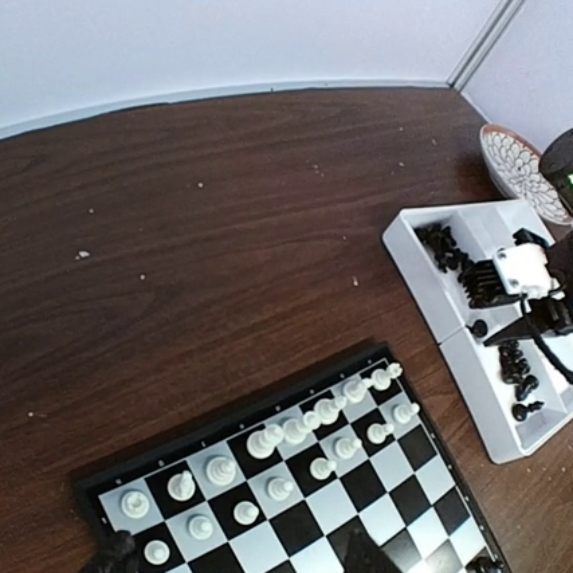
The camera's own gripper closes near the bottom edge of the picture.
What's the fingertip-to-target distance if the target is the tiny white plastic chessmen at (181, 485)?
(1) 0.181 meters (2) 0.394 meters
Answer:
(1)
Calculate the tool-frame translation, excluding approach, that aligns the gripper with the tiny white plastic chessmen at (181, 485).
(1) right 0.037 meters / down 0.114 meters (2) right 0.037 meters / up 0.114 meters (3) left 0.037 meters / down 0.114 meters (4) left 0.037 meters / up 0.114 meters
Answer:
(3)
